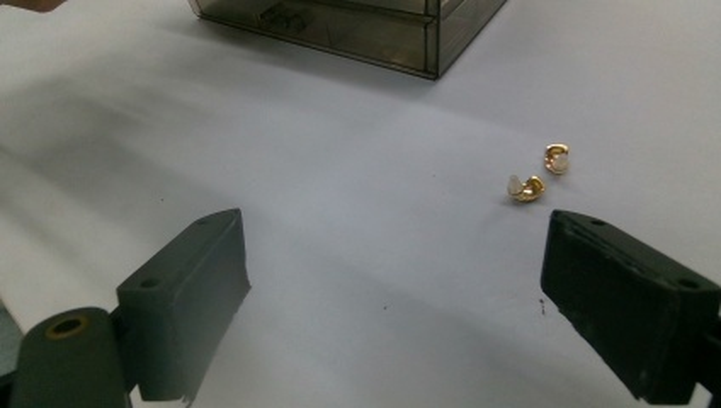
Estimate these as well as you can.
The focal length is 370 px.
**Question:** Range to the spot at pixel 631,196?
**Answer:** 15.2cm

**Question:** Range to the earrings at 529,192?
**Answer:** 15.5cm

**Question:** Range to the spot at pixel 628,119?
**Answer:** 17.6cm

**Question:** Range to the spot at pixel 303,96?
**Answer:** 22.7cm

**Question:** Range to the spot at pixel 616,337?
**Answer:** 7.4cm

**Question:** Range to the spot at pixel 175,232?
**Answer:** 17.6cm

